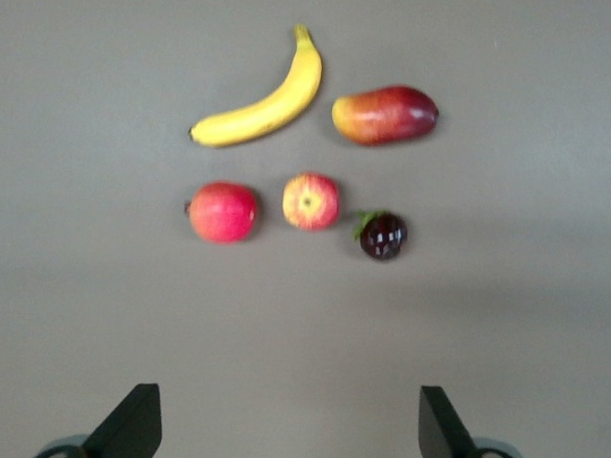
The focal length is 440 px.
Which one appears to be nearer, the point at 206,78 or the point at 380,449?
the point at 206,78

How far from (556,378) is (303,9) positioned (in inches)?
22.75

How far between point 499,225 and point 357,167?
7.68 inches

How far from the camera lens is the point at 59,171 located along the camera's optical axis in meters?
0.598

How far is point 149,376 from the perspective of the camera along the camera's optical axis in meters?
0.624

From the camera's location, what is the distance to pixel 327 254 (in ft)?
1.896

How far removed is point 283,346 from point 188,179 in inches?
10.15

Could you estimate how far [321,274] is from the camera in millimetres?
582

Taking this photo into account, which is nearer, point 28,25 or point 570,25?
point 570,25

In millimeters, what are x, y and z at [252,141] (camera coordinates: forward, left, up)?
(570, 68, 112)

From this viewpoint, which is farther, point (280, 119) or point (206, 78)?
point (206, 78)

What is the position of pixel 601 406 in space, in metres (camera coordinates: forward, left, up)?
(0.568, -0.398, -0.239)

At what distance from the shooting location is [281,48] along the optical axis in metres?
0.553

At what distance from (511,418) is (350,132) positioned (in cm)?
44.2

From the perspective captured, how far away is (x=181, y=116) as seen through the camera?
57.4cm

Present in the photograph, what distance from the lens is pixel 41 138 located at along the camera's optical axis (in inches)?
23.44

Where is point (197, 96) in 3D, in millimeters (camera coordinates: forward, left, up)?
(570, 137, 168)

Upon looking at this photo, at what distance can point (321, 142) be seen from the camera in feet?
1.844

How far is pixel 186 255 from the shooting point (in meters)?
0.596

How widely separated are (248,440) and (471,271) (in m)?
0.391

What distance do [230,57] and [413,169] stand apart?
0.270 meters
